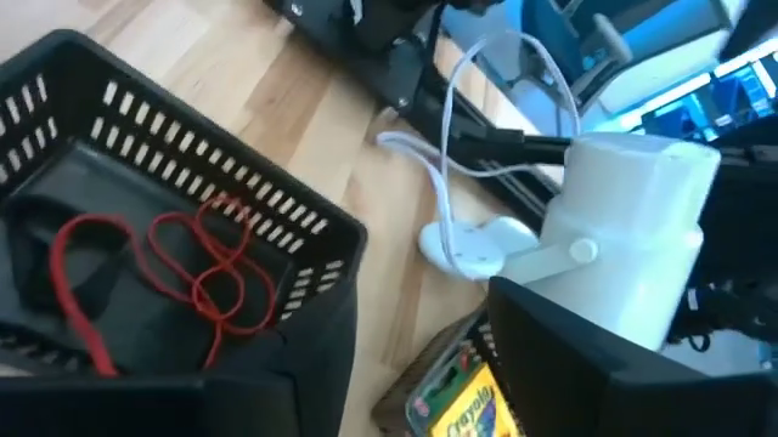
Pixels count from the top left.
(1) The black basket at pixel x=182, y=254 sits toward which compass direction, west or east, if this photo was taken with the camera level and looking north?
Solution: West.
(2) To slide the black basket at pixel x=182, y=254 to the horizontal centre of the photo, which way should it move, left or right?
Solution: Right.
